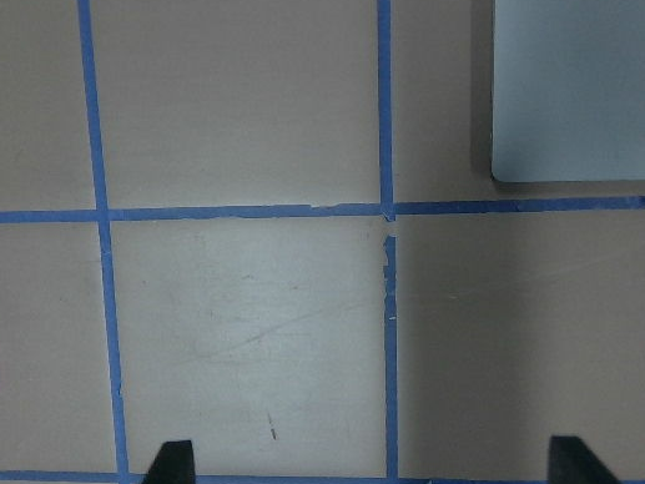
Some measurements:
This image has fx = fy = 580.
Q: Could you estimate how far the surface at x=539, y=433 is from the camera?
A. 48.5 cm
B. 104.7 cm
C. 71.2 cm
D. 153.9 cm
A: A
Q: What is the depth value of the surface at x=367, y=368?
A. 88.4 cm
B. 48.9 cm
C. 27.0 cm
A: B
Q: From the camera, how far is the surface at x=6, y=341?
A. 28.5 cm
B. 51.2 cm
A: B
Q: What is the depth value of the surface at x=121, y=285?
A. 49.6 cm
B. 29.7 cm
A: A
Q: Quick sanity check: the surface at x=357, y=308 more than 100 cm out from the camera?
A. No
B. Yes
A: A
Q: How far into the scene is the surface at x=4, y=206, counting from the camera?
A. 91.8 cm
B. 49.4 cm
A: B
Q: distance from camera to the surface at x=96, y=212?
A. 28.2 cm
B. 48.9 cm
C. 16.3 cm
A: B
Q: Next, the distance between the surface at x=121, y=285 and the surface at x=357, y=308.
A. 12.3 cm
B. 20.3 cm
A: B
